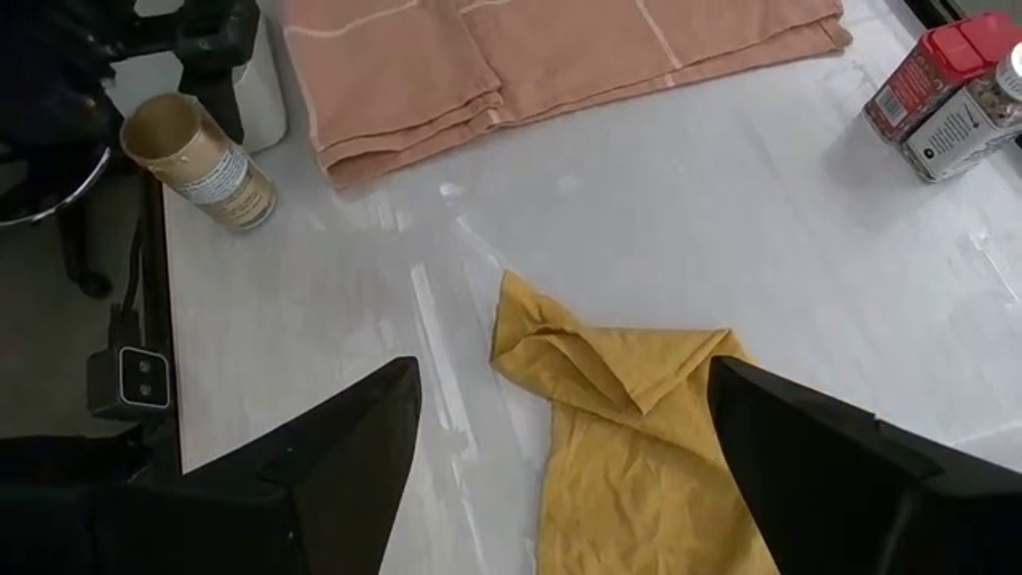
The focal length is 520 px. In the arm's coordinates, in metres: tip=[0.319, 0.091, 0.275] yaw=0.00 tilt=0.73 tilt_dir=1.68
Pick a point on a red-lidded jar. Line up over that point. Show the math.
Red-lidded jar: at (960, 50)
Going straight down, the gripper lands at: (572, 455)
Error right in the image ≈ 0.287 m
Error up in the image ≈ 0.275 m
Image right, in the arm's axes = (cos(yaw), sin(yaw)) = (cos(0.00), sin(0.00)) = (1.000, 0.000)
Image up, in the arm's axes = (-sin(yaw), cos(yaw)) = (0.000, 1.000)
Move = error right · image right + error up · image up = 0.287 · (1.000, 0.000) + 0.275 · (0.000, 1.000) = (0.287, 0.275) m
Target = tip + move = (0.319, 0.091) + (0.287, 0.275) = (0.606, 0.366) m
Distance to move = √(0.287² + 0.275²) = 0.397 m
Lined up before moving (within 0.02 m)? 0.397 ≥ 0.02, so no
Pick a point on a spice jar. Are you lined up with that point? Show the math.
Spice jar: at (974, 125)
Going straight down, the gripper lands at: (572, 455)
Error right in the image ≈ 0.294 m
Error up in the image ≈ 0.223 m
Image right, in the arm's axes = (cos(yaw), sin(yaw)) = (cos(0.00), sin(0.00)) = (1.000, 0.000)
Image up, in the arm's axes = (-sin(yaw), cos(yaw)) = (0.000, 1.000)
Move = error right · image right + error up · image up = 0.294 · (1.000, 0.000) + 0.223 · (0.000, 1.000) = (0.294, 0.223) m
Target = tip + move = (0.319, 0.091) + (0.294, 0.223) = (0.613, 0.314) m
Distance to move = √(0.294² + 0.223²) = 0.369 m
Lined up (within 0.02 m)? 0.369 ≥ 0.02, so no
